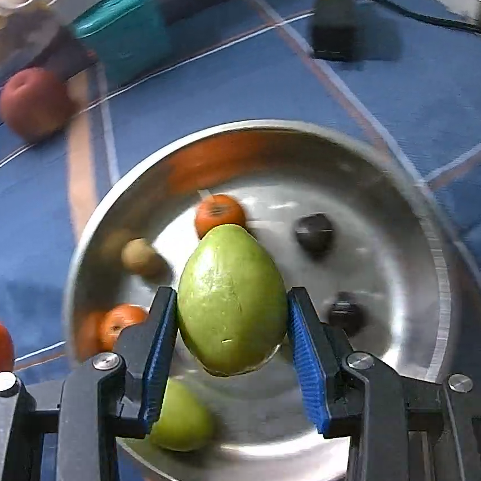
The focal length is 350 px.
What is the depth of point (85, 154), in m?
0.29
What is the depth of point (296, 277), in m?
0.21
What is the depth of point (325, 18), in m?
0.25
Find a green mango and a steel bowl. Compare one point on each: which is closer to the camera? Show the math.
Green mango: pixel (231, 294), depth ≈ 9.8 cm
Steel bowl: pixel (287, 170), depth ≈ 23.1 cm
Comparison: 9.8 < 23.1
Closer to the camera: green mango
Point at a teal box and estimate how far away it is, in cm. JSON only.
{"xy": [124, 32], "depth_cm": 28.6}
